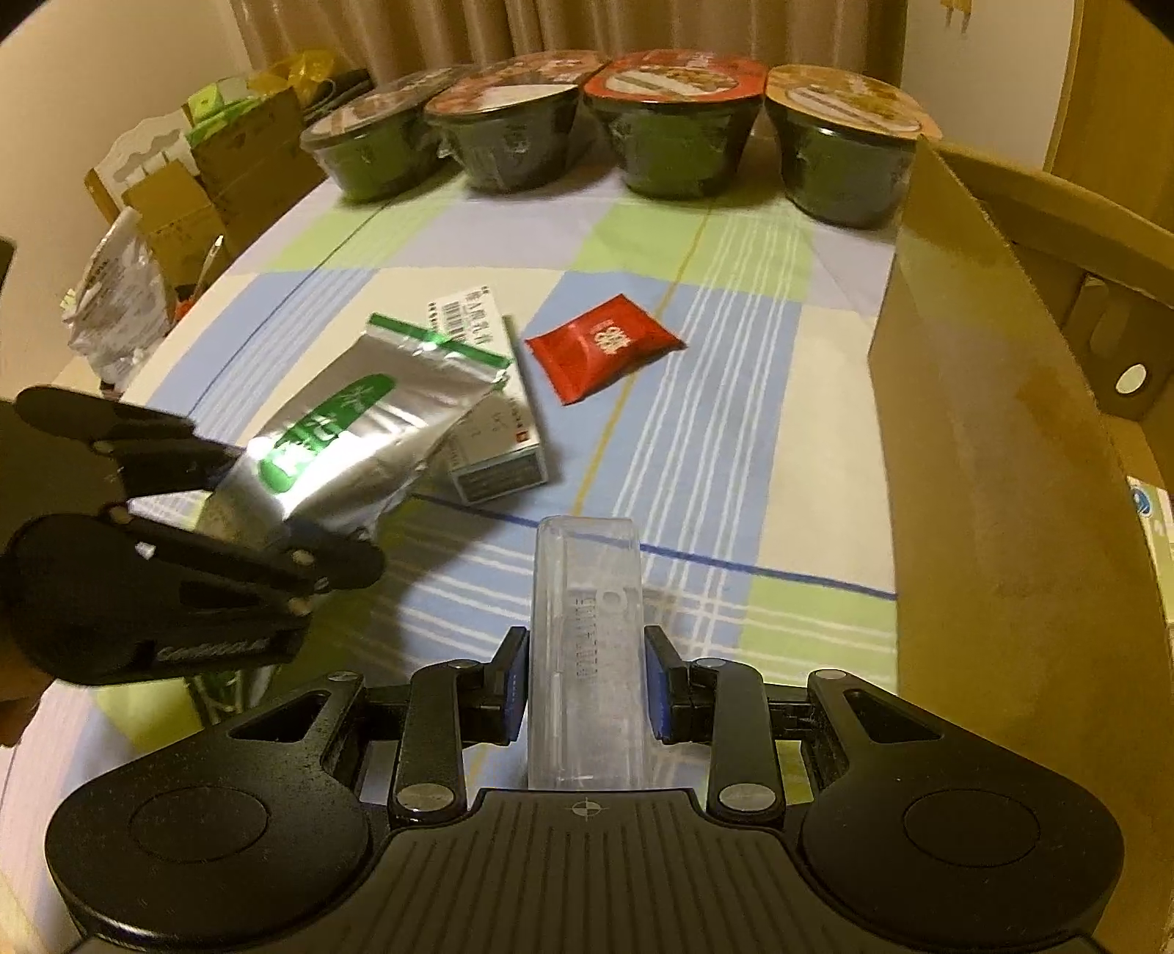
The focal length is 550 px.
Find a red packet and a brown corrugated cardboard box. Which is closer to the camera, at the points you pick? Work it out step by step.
Red packet: pixel (617, 336), depth ≈ 25.3 cm
Brown corrugated cardboard box: pixel (1029, 289), depth ≈ 8.5 cm
Depths: 8.5 < 25.3
Closer to the camera: brown corrugated cardboard box
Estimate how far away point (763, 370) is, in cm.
25.2
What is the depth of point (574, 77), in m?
0.33
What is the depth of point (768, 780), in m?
0.06
